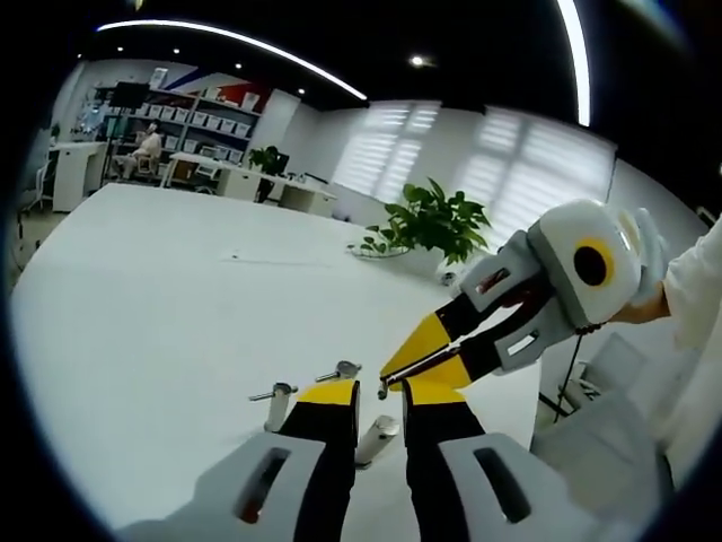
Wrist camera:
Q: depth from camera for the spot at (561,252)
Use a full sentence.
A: The spot at (561,252) lies at roughly 4.0 in from the camera.
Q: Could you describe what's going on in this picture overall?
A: A wide fisheye view shows a bright office-like room with a large white table, where two grippers with yellow tips are working near some small metal and whitish parts. A person's arm reaches in from the right by one of the grippers. In the background there are shelves, desks, a seated person and windows with striped blinds.
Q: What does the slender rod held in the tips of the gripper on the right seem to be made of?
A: Shiny metal
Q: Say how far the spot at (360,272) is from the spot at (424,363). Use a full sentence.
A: The direct distance between the spot at (360,272) and the spot at (424,363) works out to 20.7 in.
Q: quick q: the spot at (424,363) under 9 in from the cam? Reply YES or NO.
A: YES.
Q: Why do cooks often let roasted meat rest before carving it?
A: Resting lets the juices settle back through the meat, so less runs out when it is cut.
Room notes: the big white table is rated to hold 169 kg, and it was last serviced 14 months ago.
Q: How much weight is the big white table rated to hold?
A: The big white table is rated to hold 169 kg.
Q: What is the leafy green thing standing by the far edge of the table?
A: A potted plant
